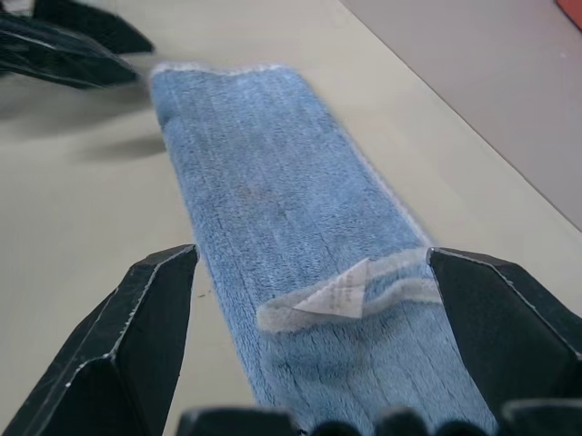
Looking at this photo, what's the depth of the surface at (x=101, y=322)? In cm, please. Roughly is fine. Digits only. Answer: 6
What is the distance between the camera and the surface at (x=426, y=324)? In cm, please. Roughly is fine. Digits only. Answer: 17
Point to the light blue towel, then give the depth in cm. Answer: (x=265, y=201), 21 cm
How far does the camera sit from the white tag? In cm, please. Roughly is fine. Digits only. Answer: 18
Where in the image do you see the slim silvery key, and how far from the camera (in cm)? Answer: slim silvery key not visible
